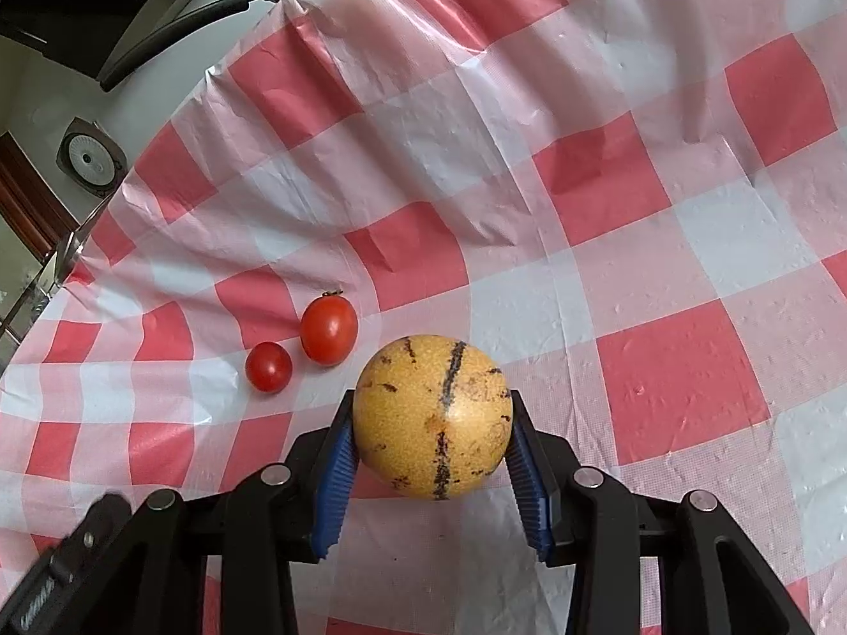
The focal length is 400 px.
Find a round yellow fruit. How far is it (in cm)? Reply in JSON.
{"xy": [431, 410], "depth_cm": 9.1}
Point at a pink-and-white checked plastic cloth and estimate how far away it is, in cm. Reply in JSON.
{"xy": [626, 138], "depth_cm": 15.4}
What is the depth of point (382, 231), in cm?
20.6
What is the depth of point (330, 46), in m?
0.13
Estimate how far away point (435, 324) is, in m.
0.20
